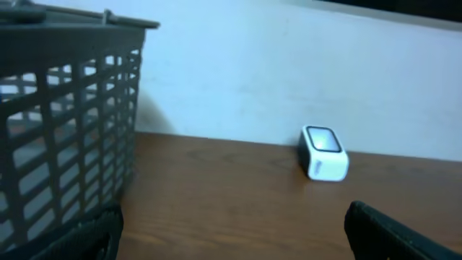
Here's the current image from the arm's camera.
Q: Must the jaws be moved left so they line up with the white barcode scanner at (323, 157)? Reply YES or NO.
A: NO.
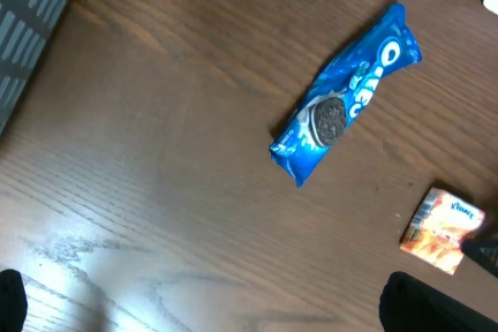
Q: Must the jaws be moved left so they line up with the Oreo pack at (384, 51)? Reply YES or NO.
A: NO.
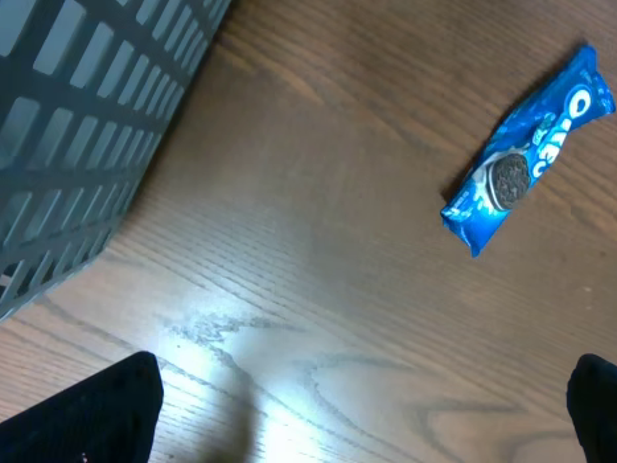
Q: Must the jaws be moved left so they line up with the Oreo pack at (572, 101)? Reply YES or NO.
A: NO.
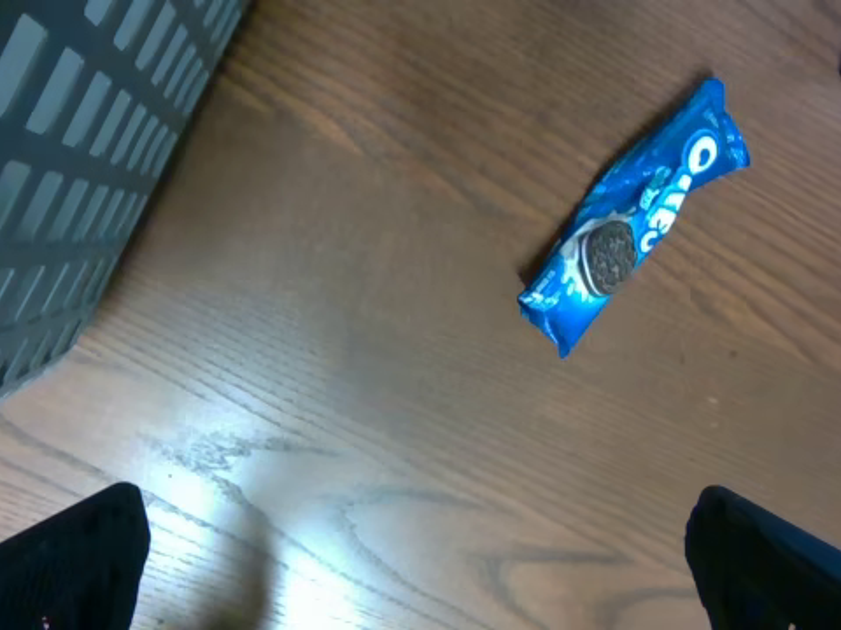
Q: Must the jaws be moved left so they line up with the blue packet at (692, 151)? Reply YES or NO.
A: NO.
